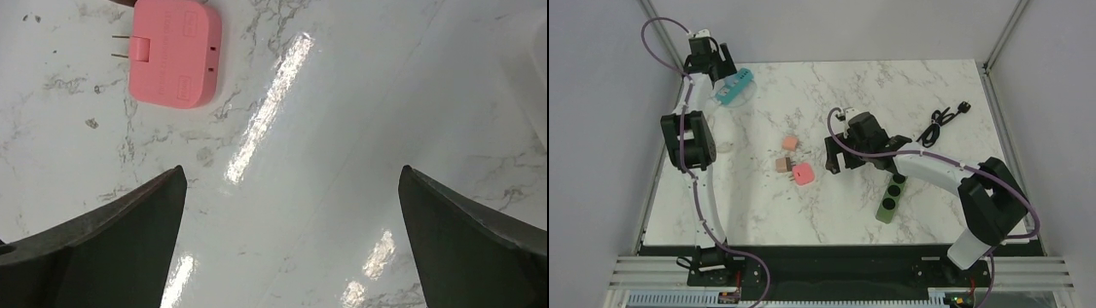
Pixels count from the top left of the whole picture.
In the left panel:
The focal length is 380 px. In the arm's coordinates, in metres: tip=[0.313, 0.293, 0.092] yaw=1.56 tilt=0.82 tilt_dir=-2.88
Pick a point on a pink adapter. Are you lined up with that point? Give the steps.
Pink adapter: pixel (173, 52)
Spot straight below the gripper: (329, 150)
Offset right in the picture ≈ -0.092 m
Offset up in the picture ≈ 0.059 m
Picture right, in the arm's axes = (cos(yaw), sin(yaw)) = (cos(1.56), sin(1.56)) = (0.011, 1.000)
Picture up, in the arm's axes = (-sin(yaw), cos(yaw)) = (-1.000, 0.011)
Move = offset right * picture right + offset up * picture up = -0.092 * (0.011, 1.000) + 0.059 * (-1.000, 0.011) = (-0.060, -0.091) m
Goal = tip + move = (0.313, 0.293) + (-0.060, -0.091) = (0.253, 0.202) m
Distance to move = sqrt((-0.060)^2 + (-0.091)^2) = 0.109 m
Lined up (within 0.02 m)? 0.109 >= 0.02, so no
